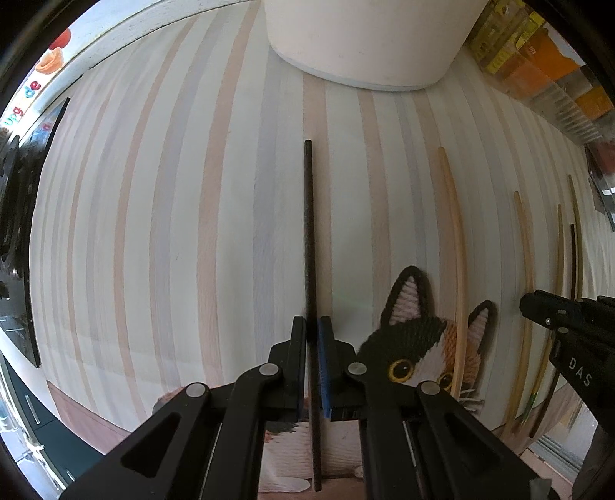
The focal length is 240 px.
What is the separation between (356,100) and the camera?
0.14 meters

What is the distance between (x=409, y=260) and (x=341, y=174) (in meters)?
0.07

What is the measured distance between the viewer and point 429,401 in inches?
2.26

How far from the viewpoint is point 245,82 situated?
0.14 metres

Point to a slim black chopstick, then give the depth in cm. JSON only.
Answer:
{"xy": [309, 231], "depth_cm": 14.1}

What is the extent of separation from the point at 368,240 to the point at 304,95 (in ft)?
0.39

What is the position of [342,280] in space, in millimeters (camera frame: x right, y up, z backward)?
(21, -12, -143)

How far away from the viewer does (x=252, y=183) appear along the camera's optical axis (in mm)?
144

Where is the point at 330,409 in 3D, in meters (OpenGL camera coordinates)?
(0.007, -0.048, -0.065)

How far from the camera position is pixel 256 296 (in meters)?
0.14

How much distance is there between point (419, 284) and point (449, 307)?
32 millimetres

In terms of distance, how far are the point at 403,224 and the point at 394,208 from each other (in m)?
0.01

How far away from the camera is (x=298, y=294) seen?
14.5 cm

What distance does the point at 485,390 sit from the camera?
5.51 inches

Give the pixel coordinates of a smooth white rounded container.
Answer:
(365, 39)

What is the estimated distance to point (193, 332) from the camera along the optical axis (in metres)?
0.14
